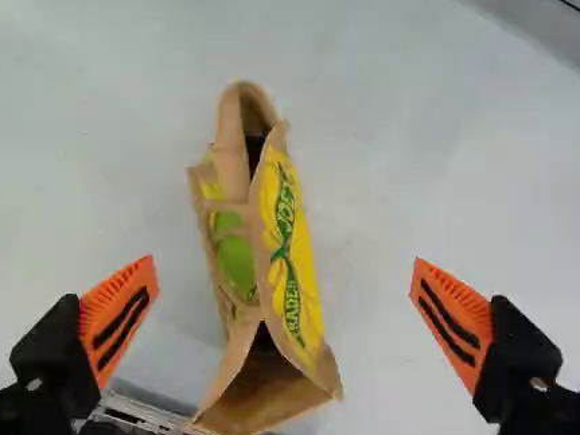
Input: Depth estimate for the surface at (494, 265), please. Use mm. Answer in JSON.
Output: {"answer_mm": 768}
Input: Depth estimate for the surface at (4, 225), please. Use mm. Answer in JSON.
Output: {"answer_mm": 685}
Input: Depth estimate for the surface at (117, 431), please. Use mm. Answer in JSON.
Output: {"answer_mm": 636}
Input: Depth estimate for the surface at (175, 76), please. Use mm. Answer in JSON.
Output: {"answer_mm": 683}
